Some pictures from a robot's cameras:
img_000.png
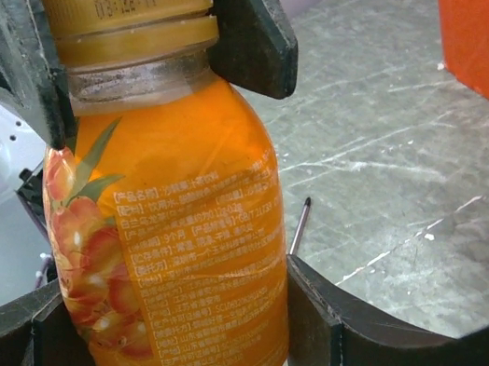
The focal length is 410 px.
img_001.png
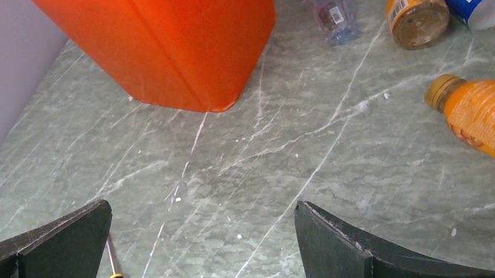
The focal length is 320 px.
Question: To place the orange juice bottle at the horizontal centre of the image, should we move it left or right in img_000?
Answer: right

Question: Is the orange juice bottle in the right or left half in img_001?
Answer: right

